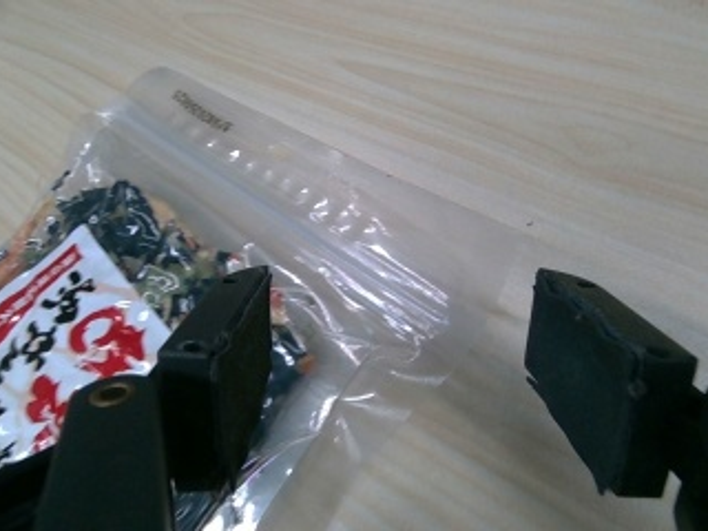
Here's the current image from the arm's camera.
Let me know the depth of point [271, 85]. Roughly 0.199 m.
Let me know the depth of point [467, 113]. Roughly 0.168 m.
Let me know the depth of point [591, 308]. Roughly 0.079 m.
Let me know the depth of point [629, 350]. Roughly 0.068 m.
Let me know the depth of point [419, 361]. Roughly 0.139 m.
